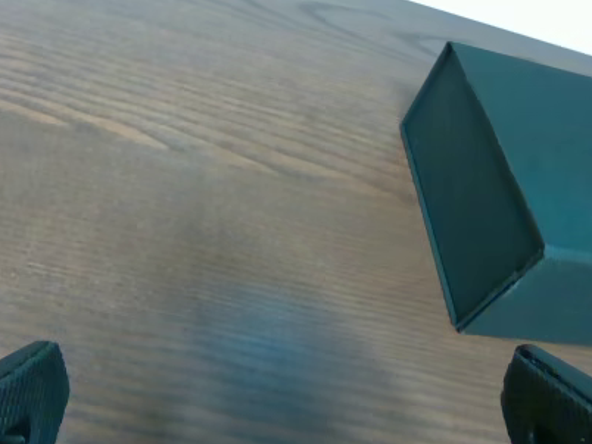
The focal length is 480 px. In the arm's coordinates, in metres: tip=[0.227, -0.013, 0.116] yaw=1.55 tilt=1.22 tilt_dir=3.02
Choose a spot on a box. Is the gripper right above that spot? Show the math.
Box: pixel (583, 190)
Where the gripper would land: below the image
Offset right in the image ≈ 0.179 m
Offset up in the image ≈ 0.138 m
Image right, in the arm's axes = (cos(yaw), sin(yaw)) = (cos(1.55), sin(1.55)) = (0.021, 1.000)
Image up, in the arm's axes = (-sin(yaw), cos(yaw)) = (-1.000, 0.021)
Move = offset right × image right + offset up × image up = 0.179 × (0.021, 1.000) + 0.138 × (-1.000, 0.021) = (-0.134, 0.182) m
New position = tip + move = (0.227, -0.013) + (-0.134, 0.182) = (0.093, 0.169) m
Length of the move = √((-0.134)² + 0.182²) = 0.226 m
Lined up (within 0.02 m)? 0.226 ≥ 0.02, so no
